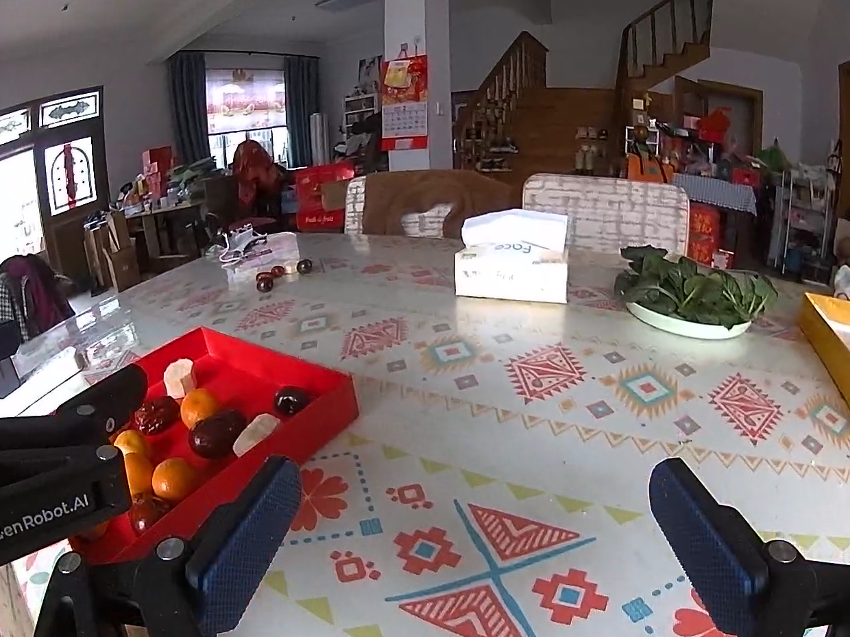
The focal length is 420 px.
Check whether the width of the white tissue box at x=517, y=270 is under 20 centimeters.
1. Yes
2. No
1. Yes
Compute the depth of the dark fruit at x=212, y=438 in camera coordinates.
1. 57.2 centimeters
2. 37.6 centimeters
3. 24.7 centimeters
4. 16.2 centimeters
3. 24.7 centimeters
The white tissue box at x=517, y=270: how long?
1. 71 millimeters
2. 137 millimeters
2. 137 millimeters
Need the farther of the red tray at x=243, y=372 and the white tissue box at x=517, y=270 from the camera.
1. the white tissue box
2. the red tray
1. the white tissue box
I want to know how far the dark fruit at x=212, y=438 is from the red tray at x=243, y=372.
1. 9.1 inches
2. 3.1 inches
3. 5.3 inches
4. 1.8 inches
3. 5.3 inches
